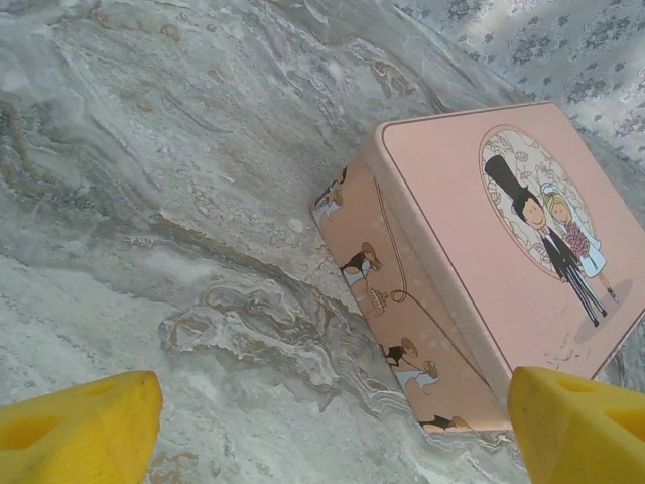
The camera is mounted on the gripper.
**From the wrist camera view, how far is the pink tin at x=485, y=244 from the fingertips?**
Distance is 6.1 inches.

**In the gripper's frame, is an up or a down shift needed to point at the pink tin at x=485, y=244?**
Shift down.

